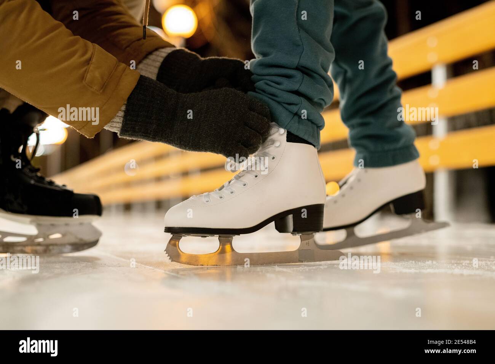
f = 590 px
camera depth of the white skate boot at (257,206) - 93 centimeters
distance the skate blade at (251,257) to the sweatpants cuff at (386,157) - 40 centimeters
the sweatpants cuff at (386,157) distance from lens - 118 centimeters
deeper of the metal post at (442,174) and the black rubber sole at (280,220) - the metal post
